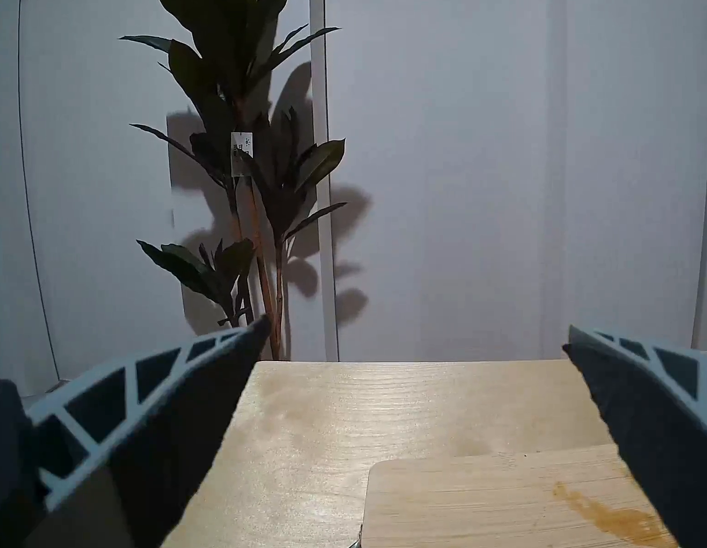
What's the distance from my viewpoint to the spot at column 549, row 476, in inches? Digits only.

12.5

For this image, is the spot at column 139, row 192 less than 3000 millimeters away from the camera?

yes

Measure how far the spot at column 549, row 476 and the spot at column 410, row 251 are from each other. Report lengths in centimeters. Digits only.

135.3

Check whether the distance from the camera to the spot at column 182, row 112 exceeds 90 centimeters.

yes

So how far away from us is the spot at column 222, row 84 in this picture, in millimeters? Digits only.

1189

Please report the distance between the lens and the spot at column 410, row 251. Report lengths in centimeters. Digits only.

165.1

